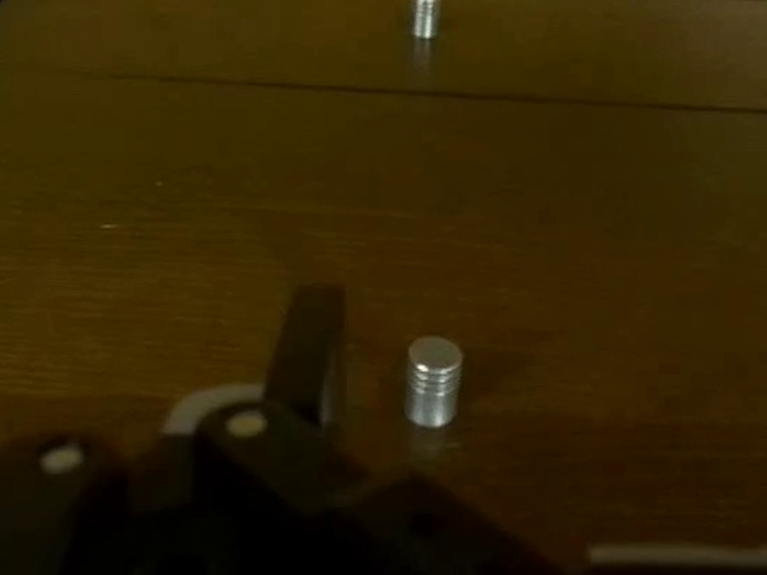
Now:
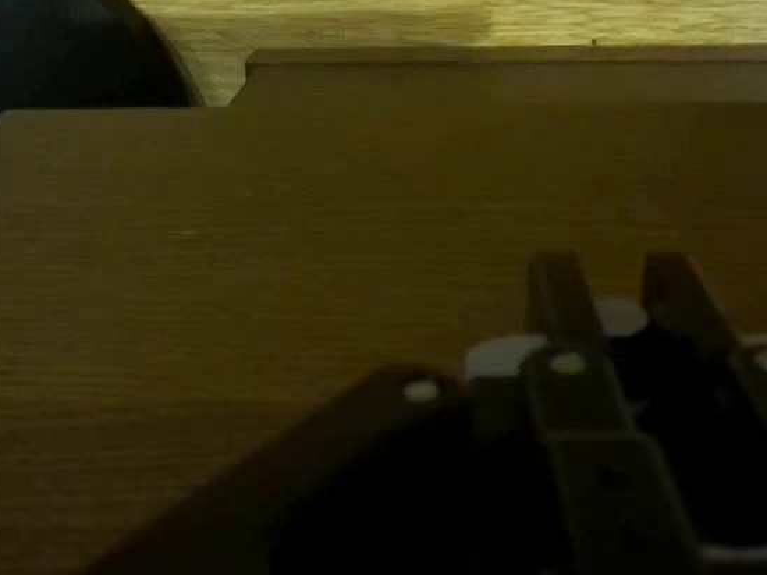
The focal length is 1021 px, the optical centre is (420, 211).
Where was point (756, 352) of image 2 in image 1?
on the gripper
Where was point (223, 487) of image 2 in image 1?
on the gripper
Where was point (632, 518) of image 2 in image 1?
on the gripper
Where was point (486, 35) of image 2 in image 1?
out of view
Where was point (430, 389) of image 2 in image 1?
on the gripper
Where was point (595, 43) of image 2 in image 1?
out of view
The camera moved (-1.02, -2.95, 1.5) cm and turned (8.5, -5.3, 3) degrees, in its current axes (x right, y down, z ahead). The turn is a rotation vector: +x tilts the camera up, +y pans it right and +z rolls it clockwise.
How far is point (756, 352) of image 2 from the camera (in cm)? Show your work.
Match in image 1: it moves with the camera, so can't triangulate
Depth by eye ≈ 13.0 cm
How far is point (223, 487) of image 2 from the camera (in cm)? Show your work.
Match in image 1: it moves with the camera, so can't triangulate
Depth by eye ≈ 10.3 cm
